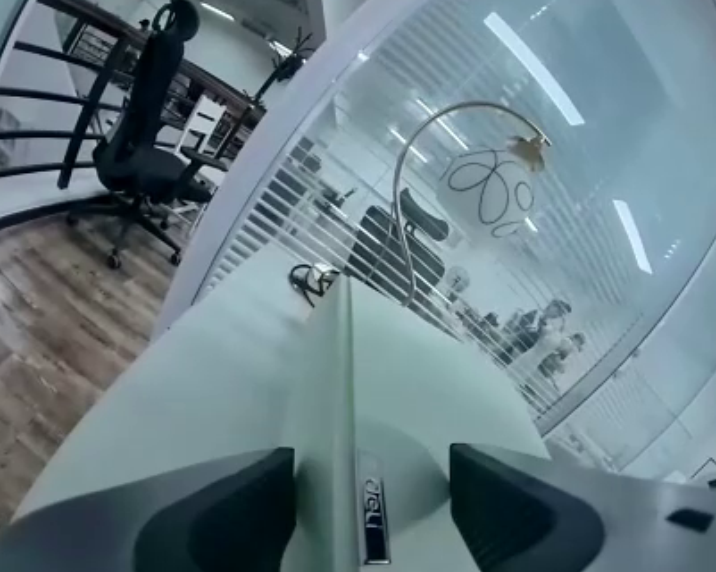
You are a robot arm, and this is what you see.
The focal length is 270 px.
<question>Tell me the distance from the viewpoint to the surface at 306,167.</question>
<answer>17.2 in</answer>
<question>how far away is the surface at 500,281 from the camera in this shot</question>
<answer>20.6 in</answer>
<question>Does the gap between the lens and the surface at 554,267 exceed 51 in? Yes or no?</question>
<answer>no</answer>
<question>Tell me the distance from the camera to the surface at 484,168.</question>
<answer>11.6 in</answer>
